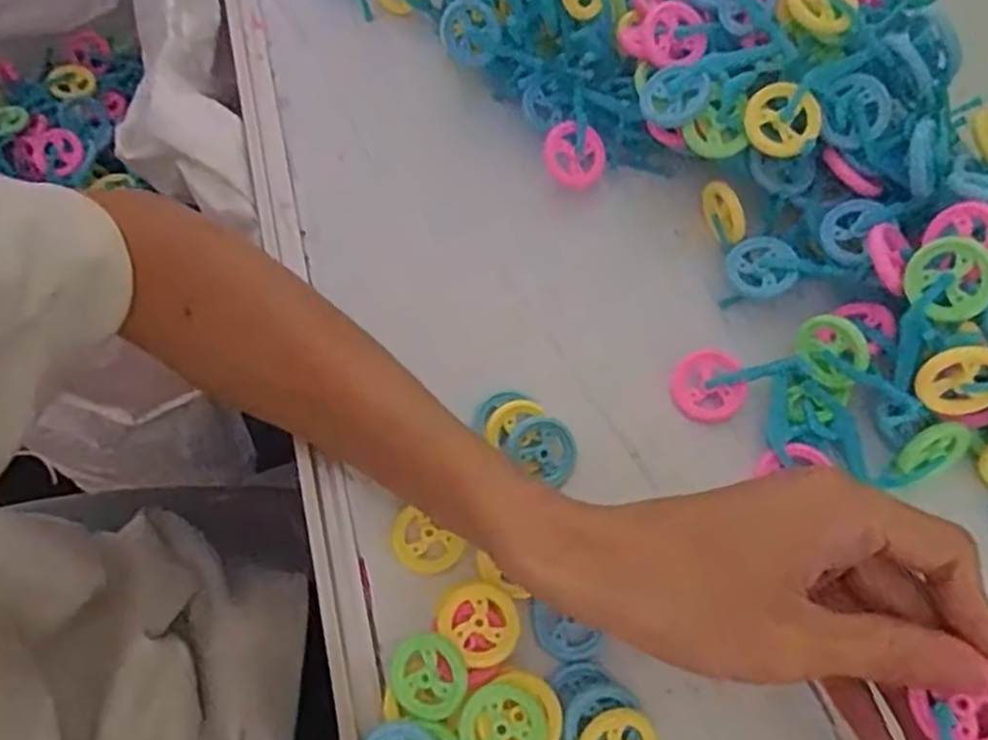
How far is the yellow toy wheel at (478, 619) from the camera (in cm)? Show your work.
Edges: (478, 580), (478, 670)
True size ≈ 3.3 cm
Apparent size = 670 − 580 = 90 px
Focal length ≈ 760 px
Distance from the camera = focal length × true size ÷ apparent size = 760 × 3.3 ÷ 90 = 27.9 cm
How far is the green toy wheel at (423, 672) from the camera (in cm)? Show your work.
Edges: (429, 632), (429, 722)
True size ≈ 3.2 cm
Apparent size = 722 − 632 = 90 px
Distance from the camera = focal length × true size ÷ apparent size = 760 × 3.2 ÷ 90 = 27.0 cm
